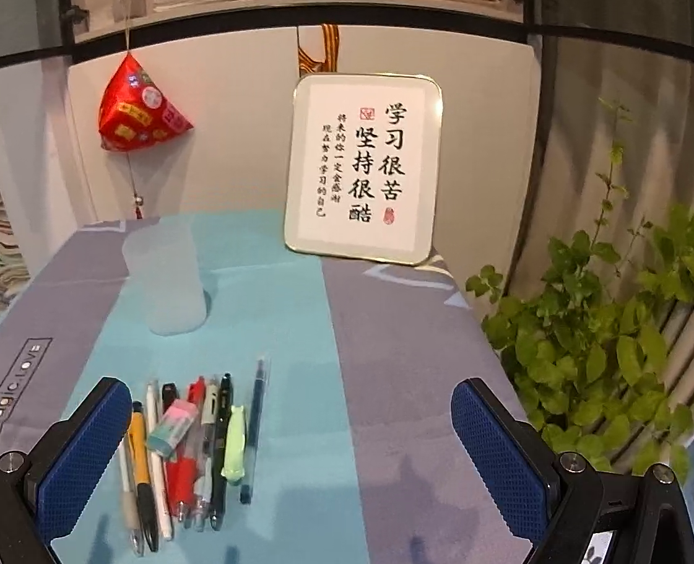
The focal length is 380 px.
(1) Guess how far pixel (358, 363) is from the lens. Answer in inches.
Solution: 13.3 in
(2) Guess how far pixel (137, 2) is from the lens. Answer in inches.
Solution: 22.3 in
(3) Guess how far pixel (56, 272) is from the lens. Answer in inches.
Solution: 17.1 in
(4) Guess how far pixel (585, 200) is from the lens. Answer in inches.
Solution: 27.9 in
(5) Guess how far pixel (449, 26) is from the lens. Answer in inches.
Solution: 25.6 in
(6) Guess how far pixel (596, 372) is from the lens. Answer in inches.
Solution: 19.9 in
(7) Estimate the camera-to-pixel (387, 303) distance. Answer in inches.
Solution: 16.2 in
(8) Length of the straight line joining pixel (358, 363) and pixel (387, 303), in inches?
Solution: 3.7 in
